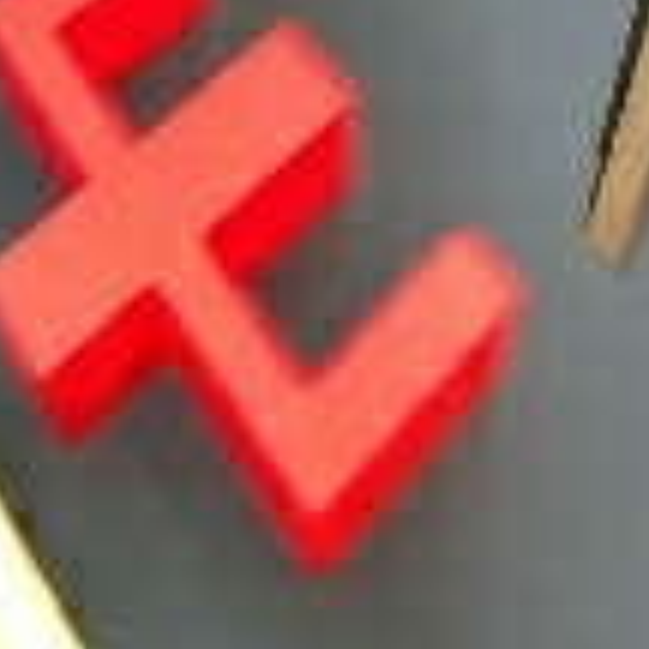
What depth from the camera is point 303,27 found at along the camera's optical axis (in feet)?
1.003

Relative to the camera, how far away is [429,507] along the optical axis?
24.4cm

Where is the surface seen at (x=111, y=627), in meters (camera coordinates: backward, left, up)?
(-0.234, 0.051, -0.054)

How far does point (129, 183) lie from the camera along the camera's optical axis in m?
0.247

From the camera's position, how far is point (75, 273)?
23.7cm

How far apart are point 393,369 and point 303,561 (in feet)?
0.144

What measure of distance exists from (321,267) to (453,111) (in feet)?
0.196

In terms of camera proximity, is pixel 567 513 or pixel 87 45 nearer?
pixel 567 513

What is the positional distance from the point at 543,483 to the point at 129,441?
0.354ft

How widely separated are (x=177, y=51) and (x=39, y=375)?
0.358 feet

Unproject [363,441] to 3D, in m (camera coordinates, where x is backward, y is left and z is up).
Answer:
(-0.219, -0.009, -0.020)

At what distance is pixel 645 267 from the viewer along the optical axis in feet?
0.886

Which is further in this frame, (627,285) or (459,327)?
(627,285)

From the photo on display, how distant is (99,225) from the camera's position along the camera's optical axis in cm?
24.2

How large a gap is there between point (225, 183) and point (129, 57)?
0.071m

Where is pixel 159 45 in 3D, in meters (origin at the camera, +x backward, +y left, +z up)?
(-0.302, 0.053, 0.068)

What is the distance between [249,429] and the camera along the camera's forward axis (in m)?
0.225

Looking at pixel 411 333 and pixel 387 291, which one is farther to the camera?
pixel 387 291

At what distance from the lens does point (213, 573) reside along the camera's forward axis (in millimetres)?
239

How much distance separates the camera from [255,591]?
23.7cm

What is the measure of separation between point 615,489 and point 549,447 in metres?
0.018
